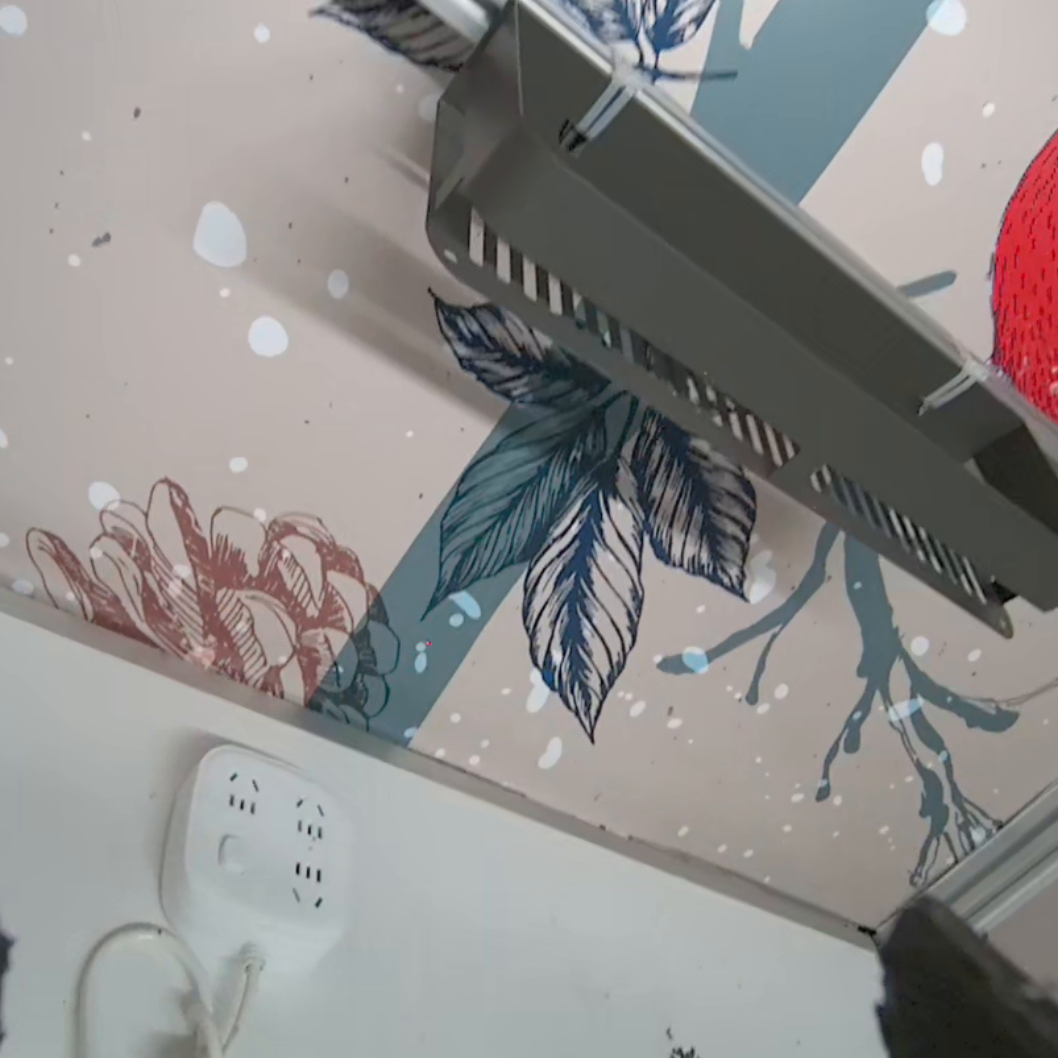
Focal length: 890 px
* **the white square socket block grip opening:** 10.3cm
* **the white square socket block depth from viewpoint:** 47.5cm
